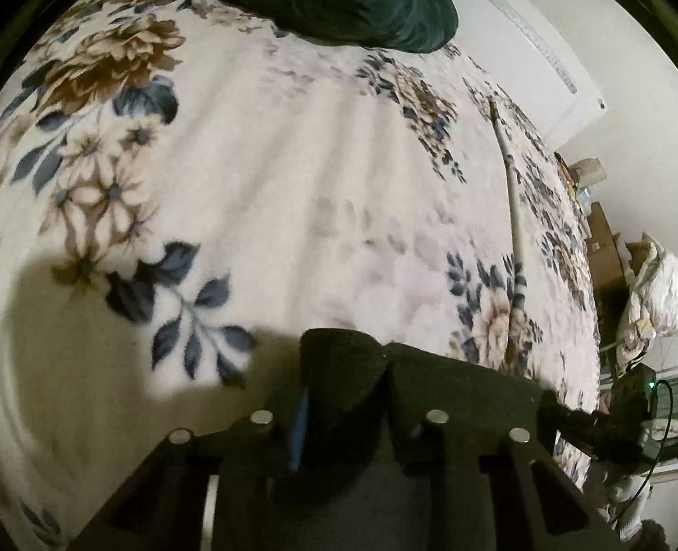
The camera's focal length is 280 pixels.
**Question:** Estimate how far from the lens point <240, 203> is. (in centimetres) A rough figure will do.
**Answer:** It's 14 centimetres away.

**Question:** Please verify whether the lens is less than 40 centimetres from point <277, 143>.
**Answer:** yes

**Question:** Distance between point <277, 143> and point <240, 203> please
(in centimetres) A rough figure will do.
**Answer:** My estimate is 5 centimetres.

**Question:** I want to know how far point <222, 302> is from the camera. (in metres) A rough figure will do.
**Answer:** It's roughly 0.12 metres from the lens.

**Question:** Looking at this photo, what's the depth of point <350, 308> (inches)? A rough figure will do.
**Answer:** About 6 inches.

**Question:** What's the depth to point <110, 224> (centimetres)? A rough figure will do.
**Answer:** About 10 centimetres.

